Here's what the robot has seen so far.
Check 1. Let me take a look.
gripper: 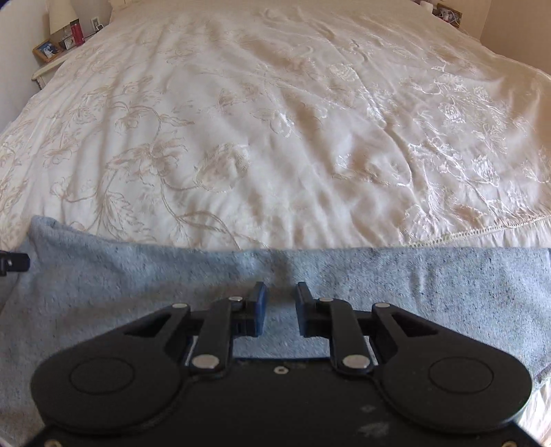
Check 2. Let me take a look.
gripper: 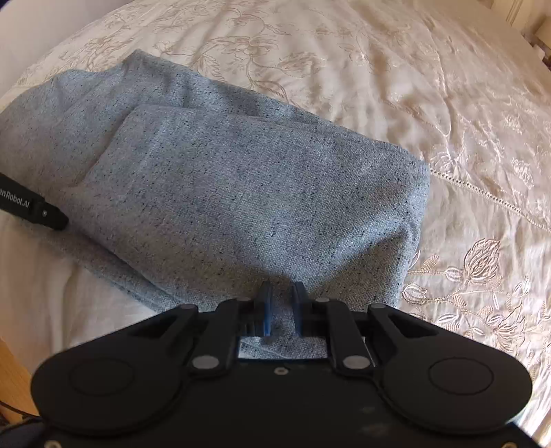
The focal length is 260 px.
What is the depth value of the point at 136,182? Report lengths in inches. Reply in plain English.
The point at 136,182 has a depth from the camera of 6.6in.

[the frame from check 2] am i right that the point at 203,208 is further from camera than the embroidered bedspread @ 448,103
No.

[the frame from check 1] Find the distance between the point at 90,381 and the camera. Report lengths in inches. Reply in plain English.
Seen from the camera, the point at 90,381 lies at a depth of 1.5in.

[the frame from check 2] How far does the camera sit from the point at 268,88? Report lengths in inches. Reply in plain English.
The camera sees the point at 268,88 at a depth of 10.0in.

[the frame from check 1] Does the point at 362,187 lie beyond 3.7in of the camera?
Yes.

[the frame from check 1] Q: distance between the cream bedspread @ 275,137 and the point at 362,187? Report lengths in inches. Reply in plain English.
In the real scene, the cream bedspread @ 275,137 and the point at 362,187 are separated by 4.1in, point to point.

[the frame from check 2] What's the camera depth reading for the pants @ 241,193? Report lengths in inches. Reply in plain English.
From where the picture was taken, the pants @ 241,193 is about 6.3in away.

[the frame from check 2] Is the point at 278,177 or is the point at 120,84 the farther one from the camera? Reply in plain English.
Depth comparison of the point at 278,177 and the point at 120,84: the farther is the point at 120,84.

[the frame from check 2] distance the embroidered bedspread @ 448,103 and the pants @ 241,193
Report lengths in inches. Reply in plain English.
The embroidered bedspread @ 448,103 and the pants @ 241,193 are 12.3in apart.

